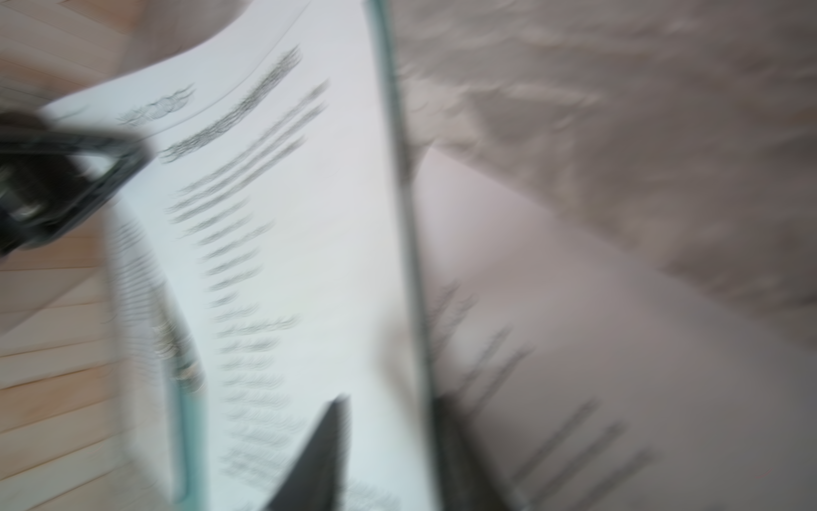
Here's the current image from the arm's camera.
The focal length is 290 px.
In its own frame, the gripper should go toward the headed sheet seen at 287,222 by 5.0cm left and 3.4cm up.
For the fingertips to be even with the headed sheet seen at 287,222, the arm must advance 7.5cm.
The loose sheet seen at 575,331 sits 6.2cm from the gripper's fingertips.
